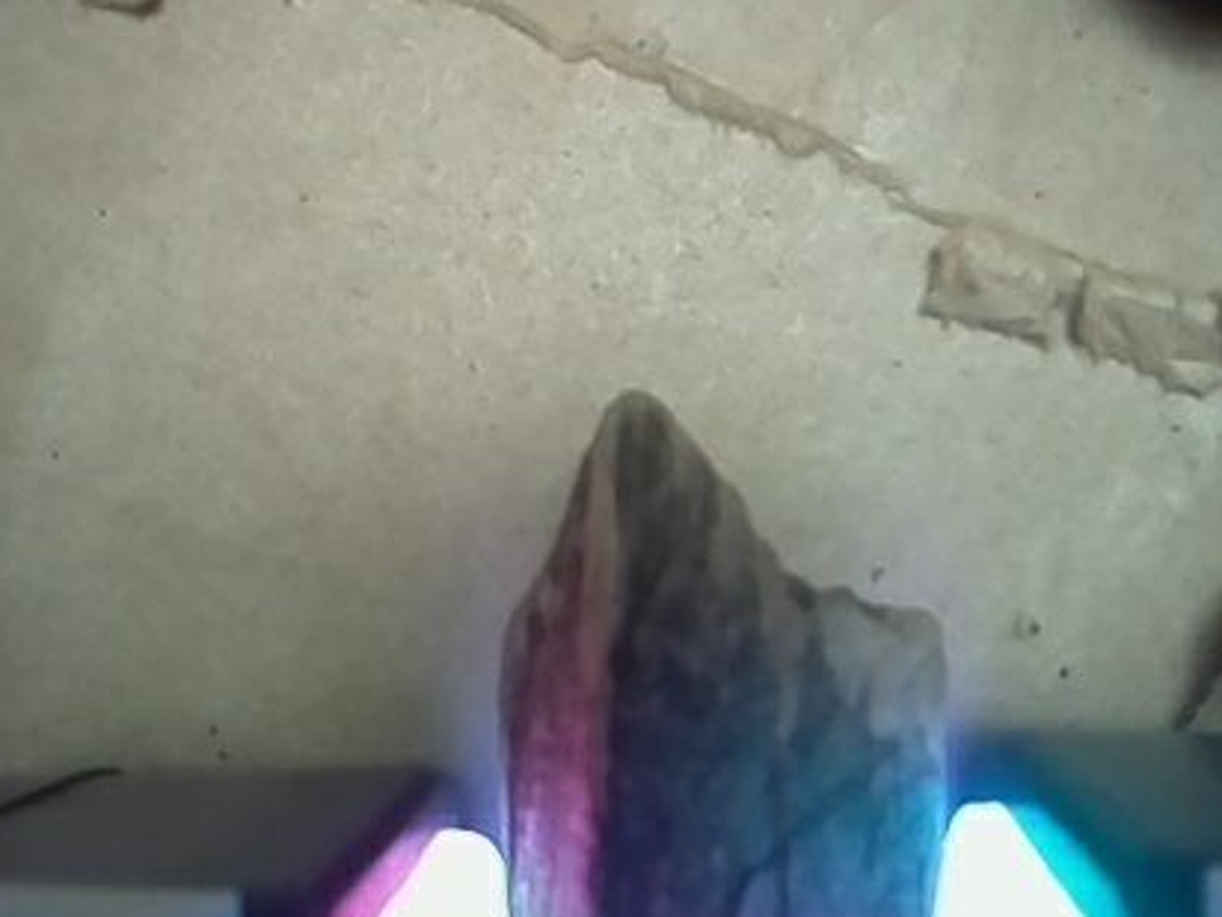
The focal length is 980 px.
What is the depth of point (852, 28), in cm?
6.2
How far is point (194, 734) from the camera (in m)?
0.061
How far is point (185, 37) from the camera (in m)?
0.061
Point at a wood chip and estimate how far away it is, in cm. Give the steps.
Pixel: (719, 758)
Edges: (505, 783), (947, 783)
Apparent span = 947 - 505 = 442 px
Actual span ≈ 2.8 cm
Distance from the camera = focal length * actual span / apparent span = 980 * 2.8 / 442 = 6.2 cm
